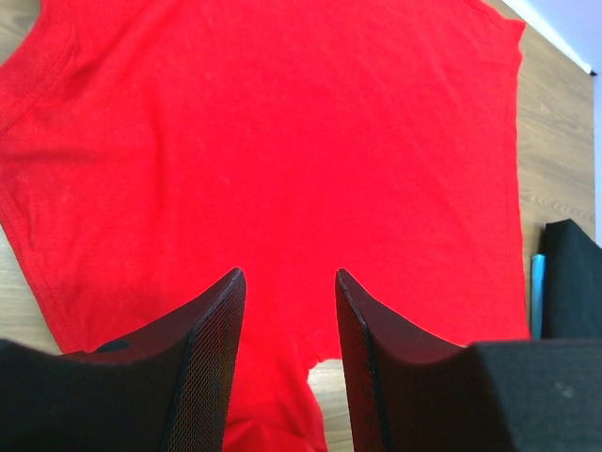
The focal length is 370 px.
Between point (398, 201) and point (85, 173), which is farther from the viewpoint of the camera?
point (398, 201)

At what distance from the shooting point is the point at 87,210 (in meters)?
0.249

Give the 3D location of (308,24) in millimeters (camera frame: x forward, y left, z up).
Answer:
(362, -5, 203)

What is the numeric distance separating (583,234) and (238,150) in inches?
21.34

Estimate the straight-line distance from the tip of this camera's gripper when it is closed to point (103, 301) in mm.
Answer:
168

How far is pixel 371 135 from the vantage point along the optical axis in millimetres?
396

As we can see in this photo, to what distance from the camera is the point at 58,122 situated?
9.50 inches

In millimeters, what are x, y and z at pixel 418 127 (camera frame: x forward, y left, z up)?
(437, -137, 123)

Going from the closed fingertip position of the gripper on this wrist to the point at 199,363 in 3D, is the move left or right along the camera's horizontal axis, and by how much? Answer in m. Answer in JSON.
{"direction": "left", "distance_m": 0.017}

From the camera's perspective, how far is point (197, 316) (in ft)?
0.309

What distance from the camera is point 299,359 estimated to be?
328 mm

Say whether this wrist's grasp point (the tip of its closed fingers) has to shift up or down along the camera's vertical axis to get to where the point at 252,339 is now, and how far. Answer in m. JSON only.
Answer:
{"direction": "down", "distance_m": 0.072}

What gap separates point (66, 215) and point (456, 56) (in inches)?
19.33

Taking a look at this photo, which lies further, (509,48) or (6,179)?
(509,48)

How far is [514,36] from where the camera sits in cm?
56.5

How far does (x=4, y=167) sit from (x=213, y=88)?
0.157 meters

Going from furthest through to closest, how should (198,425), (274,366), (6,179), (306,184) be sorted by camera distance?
(306,184)
(274,366)
(6,179)
(198,425)

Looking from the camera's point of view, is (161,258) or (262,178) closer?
(161,258)

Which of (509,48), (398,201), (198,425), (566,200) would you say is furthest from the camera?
(566,200)

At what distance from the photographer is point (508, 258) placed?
0.521 meters

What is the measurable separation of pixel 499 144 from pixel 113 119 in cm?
50.1

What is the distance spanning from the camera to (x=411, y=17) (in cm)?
44.5

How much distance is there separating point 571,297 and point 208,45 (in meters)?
0.568

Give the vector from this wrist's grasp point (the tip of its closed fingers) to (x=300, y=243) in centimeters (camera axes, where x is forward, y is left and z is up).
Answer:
(19.1, -0.4, 0.7)

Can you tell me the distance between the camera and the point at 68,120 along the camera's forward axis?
0.801ft

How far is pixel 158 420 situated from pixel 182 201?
23.9 centimetres

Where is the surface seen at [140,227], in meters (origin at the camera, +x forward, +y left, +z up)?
(0.266, 0.118, 0.002)
